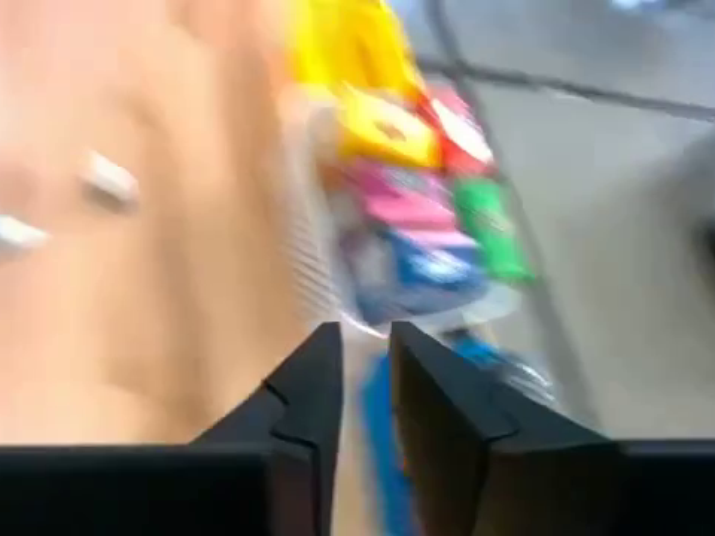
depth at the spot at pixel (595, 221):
6.8 feet
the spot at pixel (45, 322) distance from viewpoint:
1.0 feet
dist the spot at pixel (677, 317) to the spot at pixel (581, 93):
3.7 feet
